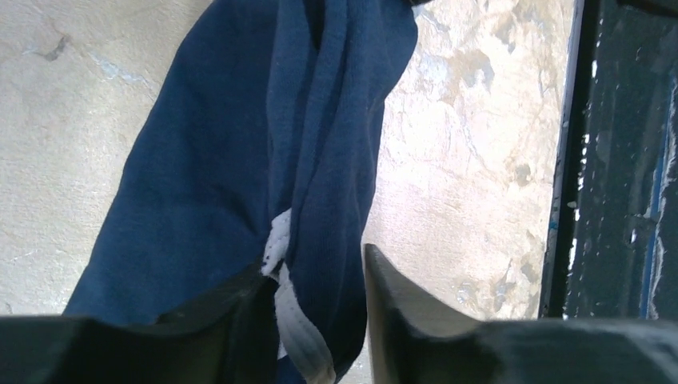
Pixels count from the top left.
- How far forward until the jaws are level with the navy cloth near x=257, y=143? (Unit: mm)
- ~32 mm
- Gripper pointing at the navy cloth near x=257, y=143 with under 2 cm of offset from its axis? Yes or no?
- no
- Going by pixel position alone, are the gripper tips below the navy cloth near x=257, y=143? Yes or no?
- yes
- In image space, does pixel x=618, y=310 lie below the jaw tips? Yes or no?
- yes
